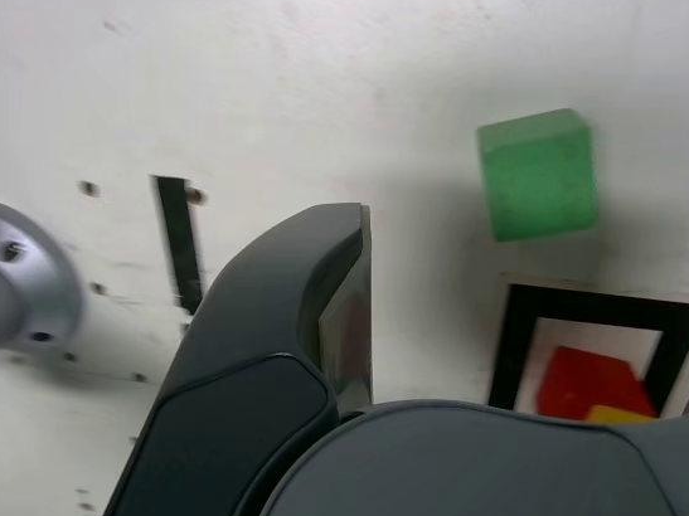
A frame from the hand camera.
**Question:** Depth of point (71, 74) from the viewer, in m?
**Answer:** Roughly 0.252 meters

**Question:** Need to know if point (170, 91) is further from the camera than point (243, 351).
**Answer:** Yes

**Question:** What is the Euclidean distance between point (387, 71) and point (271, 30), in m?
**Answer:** Roughly 0.055 meters

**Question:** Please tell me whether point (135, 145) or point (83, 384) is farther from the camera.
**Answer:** Point (83, 384)

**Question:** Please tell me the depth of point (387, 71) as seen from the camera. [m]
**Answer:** Roughly 0.219 meters

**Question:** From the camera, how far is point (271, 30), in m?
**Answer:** Roughly 0.222 meters

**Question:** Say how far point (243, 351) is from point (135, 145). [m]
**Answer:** Roughly 0.220 meters

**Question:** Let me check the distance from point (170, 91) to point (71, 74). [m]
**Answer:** Roughly 0.055 meters

